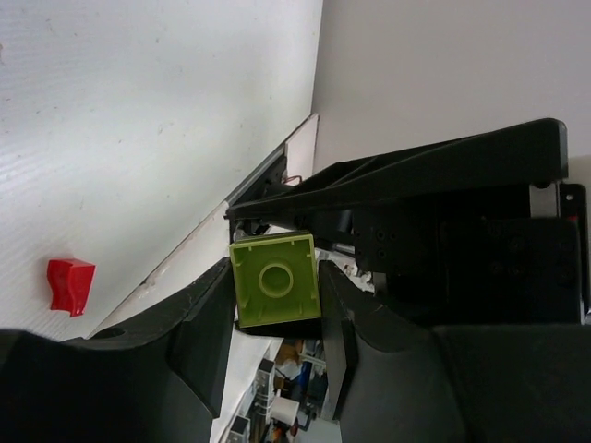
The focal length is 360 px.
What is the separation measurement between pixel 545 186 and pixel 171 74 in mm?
247

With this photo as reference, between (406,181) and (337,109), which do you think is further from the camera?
(337,109)

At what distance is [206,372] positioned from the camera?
9.2 centimetres

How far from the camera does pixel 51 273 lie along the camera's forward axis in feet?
0.67

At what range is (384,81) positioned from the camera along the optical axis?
2.174ft

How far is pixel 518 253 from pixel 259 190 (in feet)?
1.27

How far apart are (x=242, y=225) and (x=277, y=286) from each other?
34.0cm

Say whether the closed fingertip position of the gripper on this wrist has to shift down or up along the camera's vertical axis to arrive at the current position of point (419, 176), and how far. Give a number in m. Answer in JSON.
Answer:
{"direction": "up", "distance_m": 0.035}

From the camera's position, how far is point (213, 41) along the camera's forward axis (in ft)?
1.01

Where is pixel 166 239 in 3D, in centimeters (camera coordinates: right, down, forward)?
(-11.5, 1.1, 31.5)

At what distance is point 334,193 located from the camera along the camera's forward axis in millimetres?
144

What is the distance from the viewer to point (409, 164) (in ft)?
0.46

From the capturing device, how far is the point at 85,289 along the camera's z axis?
215mm

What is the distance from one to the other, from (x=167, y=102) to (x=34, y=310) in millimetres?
164

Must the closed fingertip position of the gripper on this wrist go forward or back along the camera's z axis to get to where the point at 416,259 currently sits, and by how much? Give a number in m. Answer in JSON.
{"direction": "forward", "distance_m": 0.021}

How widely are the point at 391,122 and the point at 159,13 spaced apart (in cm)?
53.9

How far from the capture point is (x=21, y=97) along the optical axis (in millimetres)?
166

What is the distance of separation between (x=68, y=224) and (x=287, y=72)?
384 mm

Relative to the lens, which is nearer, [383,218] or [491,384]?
[491,384]

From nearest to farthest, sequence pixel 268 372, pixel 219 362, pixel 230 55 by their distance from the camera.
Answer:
pixel 219 362 < pixel 230 55 < pixel 268 372

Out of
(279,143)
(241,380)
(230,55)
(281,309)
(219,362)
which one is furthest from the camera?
(241,380)

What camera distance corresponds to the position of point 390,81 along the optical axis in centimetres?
66.0

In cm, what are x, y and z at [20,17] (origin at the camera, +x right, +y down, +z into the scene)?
(-12.2, -9.2, 15.8)

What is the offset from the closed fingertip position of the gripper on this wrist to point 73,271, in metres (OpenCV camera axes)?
(-0.122, 0.010, 0.055)

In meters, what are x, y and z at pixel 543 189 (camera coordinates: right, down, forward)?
(0.092, -0.014, 0.134)

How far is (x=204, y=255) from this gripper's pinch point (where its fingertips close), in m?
0.26

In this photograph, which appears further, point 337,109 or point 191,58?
point 337,109
